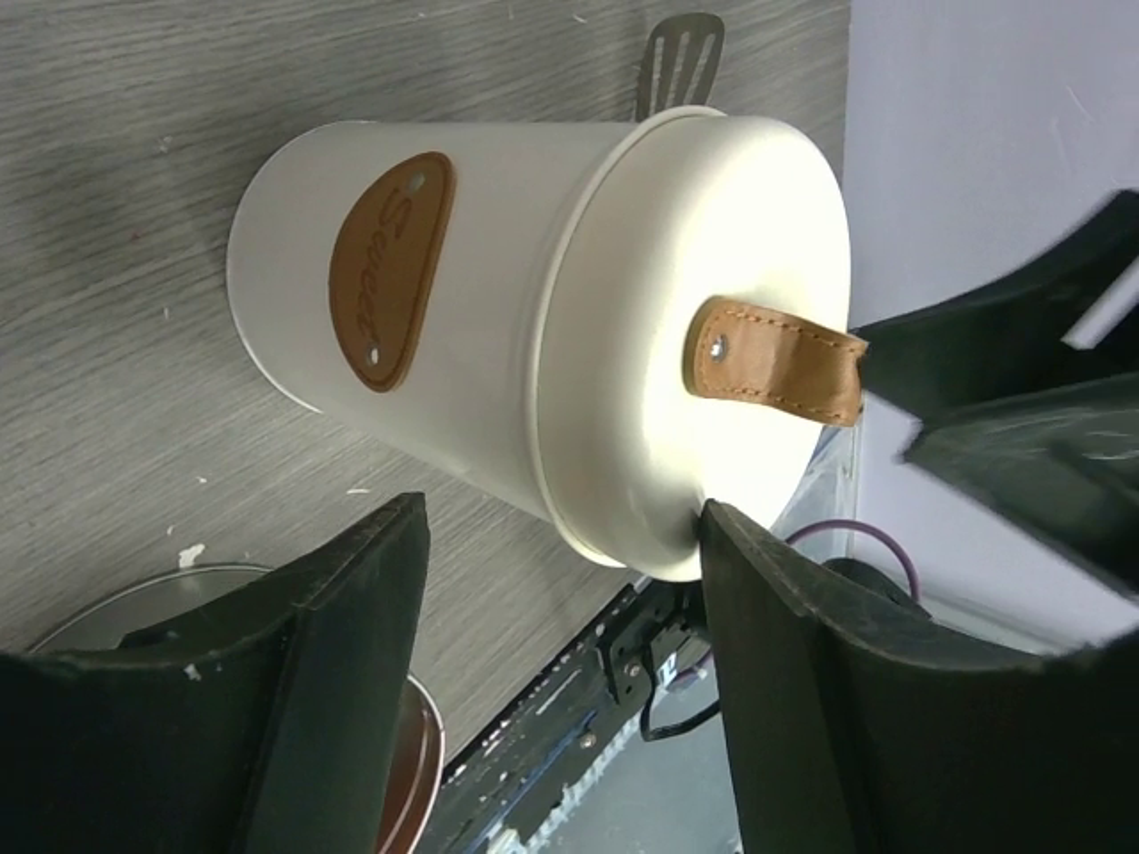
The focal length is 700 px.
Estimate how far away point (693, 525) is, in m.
0.142
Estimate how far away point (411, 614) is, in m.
0.137
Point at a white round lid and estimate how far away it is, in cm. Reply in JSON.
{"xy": [714, 205], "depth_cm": 12.0}
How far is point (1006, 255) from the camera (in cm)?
52.8
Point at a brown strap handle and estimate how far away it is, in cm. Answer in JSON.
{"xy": [750, 354], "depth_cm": 12.9}
